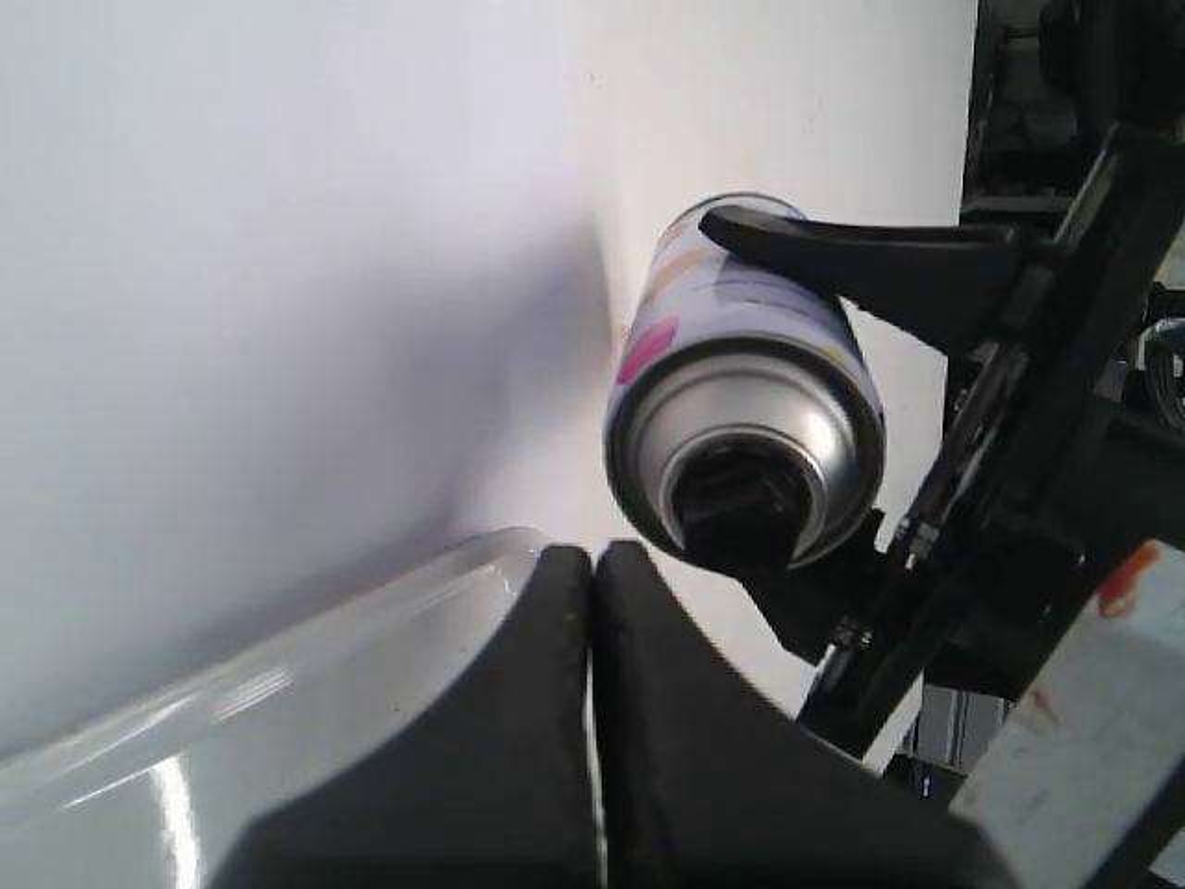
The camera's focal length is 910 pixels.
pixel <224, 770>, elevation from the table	0.000 metres
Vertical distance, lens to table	0.182 metres
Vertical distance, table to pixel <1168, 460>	0.177 metres
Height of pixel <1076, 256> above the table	0.156 metres
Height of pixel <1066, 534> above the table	0.161 metres
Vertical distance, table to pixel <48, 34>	0.000 metres
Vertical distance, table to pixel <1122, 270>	0.165 metres
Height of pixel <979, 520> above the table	0.143 metres
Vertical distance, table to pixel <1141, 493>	0.173 metres
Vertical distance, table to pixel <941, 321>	0.132 metres
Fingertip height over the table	0.121 metres
